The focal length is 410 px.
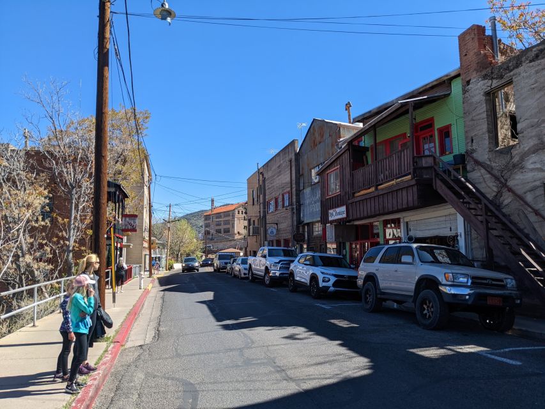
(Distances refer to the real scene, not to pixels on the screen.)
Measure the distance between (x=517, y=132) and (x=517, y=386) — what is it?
9.09 meters

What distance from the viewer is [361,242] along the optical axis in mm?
20656

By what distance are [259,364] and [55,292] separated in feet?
45.3

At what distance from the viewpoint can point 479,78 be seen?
43.3 feet

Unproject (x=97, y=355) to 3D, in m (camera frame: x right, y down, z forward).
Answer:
(-2.91, 2.51, 6.82)

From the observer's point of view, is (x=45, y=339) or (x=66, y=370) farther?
(x=45, y=339)

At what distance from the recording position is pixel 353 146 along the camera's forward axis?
1862cm

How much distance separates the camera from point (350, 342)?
7535 mm

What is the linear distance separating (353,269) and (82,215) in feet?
37.9

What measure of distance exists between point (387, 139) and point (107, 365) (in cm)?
1493

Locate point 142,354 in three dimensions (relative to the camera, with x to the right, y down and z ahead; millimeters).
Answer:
(-2311, 2668, 7285)

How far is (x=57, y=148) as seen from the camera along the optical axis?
16.8 metres

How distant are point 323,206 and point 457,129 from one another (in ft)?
29.0

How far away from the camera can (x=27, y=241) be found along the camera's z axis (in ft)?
49.8

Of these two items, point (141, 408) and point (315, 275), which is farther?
point (315, 275)

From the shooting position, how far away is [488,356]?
6.53 meters

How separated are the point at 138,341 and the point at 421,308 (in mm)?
6096

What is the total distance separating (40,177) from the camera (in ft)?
55.9

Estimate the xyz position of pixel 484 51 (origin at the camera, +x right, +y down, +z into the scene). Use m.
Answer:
(6.90, -4.98, 13.37)

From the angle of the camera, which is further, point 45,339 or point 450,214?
point 450,214

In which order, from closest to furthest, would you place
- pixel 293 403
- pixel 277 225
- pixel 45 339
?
1. pixel 293 403
2. pixel 45 339
3. pixel 277 225

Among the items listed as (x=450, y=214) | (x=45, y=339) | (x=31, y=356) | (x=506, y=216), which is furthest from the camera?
(x=450, y=214)

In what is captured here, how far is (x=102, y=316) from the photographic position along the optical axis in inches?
250
